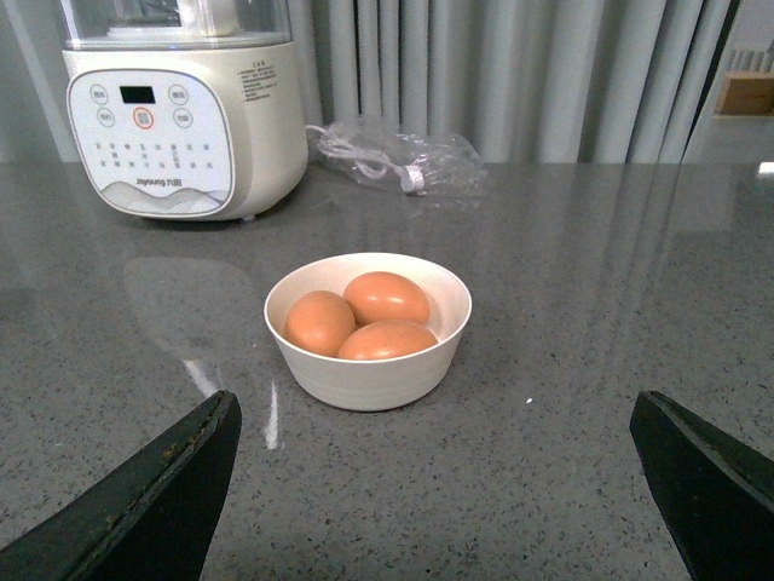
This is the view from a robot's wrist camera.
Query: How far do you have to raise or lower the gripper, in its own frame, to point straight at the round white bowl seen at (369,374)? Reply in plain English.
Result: The TCP, moving up or down in the gripper's own frame to center on the round white bowl seen at (369,374), needs to go 7.9 cm down.
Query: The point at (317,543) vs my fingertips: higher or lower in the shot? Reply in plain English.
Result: In the shot, the point at (317,543) appears lower than the fingertips.
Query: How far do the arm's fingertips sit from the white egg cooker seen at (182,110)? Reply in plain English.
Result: The white egg cooker seen at (182,110) lies roughly 40.2 cm from the fingertips.
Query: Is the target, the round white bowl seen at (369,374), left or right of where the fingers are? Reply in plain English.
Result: Relative to the end effector, the round white bowl seen at (369,374) falls on the left.
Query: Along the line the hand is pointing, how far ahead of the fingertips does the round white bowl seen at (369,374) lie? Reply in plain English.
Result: The gripper's remaining advance to be level with the round white bowl seen at (369,374) is 10.6 cm.
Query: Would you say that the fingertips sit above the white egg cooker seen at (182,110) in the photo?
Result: No.
